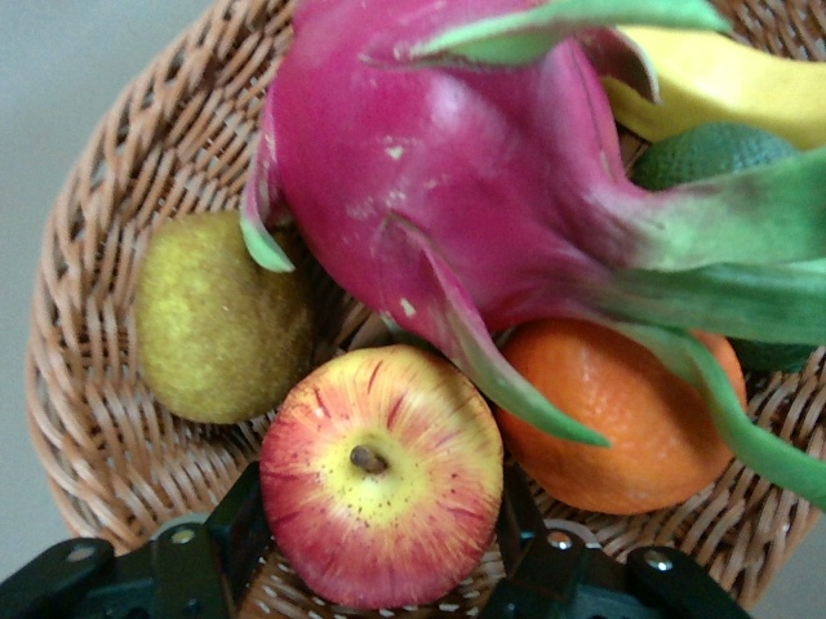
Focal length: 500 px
To grasp the brownish-green oval fruit at column 220, row 329, the gripper must open about 2.1 inches.
The direct distance between the brownish-green oval fruit at column 220, row 329 and the dragon fruit at column 438, row 194 works out to 2.9 inches.
Between the apple at column 382, row 489 and the orange fruit at column 620, row 419, the distance is 2.5 inches.
